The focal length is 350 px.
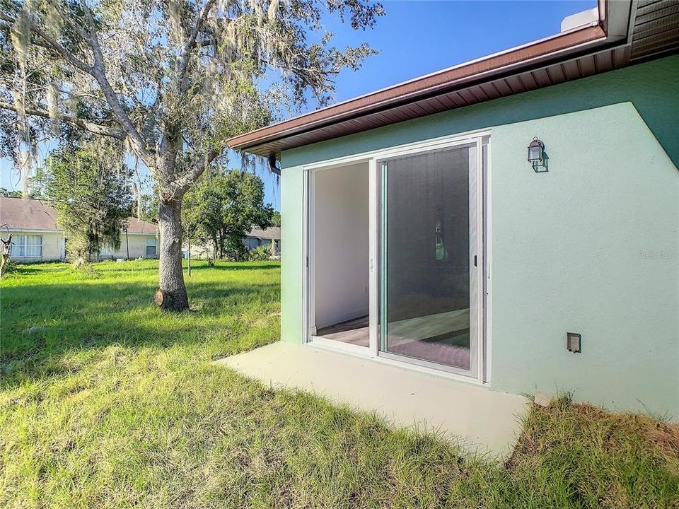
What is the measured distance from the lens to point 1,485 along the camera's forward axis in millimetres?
1978

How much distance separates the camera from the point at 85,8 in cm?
629

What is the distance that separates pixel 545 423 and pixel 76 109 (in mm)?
8673

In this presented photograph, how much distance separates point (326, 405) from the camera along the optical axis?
282cm

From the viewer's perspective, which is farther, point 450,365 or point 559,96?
point 450,365

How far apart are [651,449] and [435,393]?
1435 millimetres

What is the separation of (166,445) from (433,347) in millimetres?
2481

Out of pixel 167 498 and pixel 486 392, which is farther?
pixel 486 392

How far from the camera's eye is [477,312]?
127 inches

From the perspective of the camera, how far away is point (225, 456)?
217 cm

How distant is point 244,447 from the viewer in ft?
7.39

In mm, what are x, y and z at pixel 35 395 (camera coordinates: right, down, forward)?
(-2750, 1274, 3139)

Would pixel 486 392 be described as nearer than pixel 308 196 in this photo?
Yes

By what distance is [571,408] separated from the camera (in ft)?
8.70

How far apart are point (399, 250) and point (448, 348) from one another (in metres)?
1.11

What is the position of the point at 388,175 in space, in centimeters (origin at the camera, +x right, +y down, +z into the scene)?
(54, -87, 382)

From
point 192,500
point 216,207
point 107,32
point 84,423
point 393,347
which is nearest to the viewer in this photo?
point 192,500

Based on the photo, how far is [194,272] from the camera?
14.6m

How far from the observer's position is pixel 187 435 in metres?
2.40

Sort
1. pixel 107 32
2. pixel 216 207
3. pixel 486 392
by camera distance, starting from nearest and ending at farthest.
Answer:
pixel 486 392 → pixel 107 32 → pixel 216 207

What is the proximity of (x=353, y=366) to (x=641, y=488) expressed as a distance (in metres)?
2.48

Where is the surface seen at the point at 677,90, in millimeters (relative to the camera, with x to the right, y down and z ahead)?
(2352, -1145, 2420)

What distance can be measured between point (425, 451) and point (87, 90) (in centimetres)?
841
